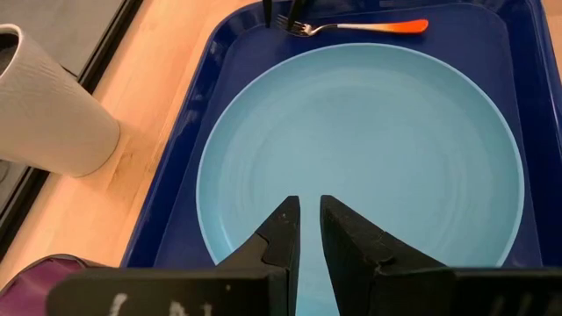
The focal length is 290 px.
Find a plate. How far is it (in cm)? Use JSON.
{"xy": [362, 125], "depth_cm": 26.8}
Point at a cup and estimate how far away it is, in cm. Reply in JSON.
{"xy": [59, 130], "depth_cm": 29.1}
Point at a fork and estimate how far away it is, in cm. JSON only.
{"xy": [414, 26], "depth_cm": 29.7}
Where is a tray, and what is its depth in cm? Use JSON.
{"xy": [510, 66], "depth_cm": 25.8}
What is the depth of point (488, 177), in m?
0.20
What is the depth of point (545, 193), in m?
0.20
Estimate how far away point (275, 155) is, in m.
0.28
